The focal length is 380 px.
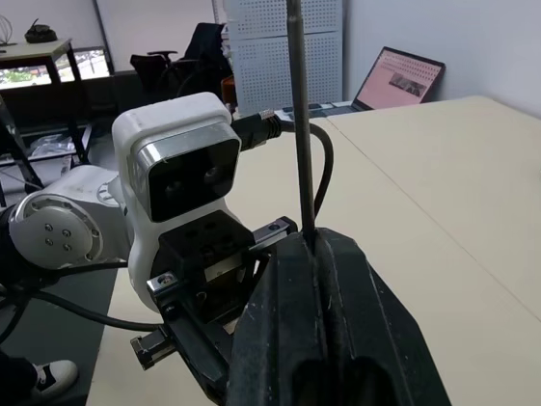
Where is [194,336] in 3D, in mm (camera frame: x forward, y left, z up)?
(140, 28, -50)

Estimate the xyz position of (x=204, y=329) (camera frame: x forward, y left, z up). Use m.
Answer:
(0.140, 0.024, -0.047)

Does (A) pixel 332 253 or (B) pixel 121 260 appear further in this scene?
(B) pixel 121 260

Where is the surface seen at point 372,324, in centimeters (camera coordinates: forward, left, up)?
(6.3, -1.7, -2.0)

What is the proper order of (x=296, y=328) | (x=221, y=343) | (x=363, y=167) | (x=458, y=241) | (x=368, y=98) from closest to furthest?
(x=296, y=328) → (x=221, y=343) → (x=458, y=241) → (x=363, y=167) → (x=368, y=98)

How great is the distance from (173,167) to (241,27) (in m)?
1.312

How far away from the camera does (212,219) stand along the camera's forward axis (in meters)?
0.177

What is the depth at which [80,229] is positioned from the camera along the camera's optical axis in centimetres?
24.3

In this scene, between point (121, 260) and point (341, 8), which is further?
point (341, 8)

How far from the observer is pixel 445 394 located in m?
0.056

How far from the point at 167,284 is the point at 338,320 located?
0.359 feet

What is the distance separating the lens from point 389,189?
537 millimetres

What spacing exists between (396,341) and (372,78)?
1213 mm

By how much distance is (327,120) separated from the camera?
791mm

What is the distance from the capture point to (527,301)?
1.142 feet

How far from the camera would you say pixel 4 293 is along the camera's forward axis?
0.271 m

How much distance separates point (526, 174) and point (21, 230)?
61.9 centimetres

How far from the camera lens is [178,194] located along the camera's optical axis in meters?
0.150

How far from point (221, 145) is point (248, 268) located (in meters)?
0.063

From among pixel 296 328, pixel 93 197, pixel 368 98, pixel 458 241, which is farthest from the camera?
pixel 368 98

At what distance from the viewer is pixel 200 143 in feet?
0.453

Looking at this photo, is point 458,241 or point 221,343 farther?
point 458,241
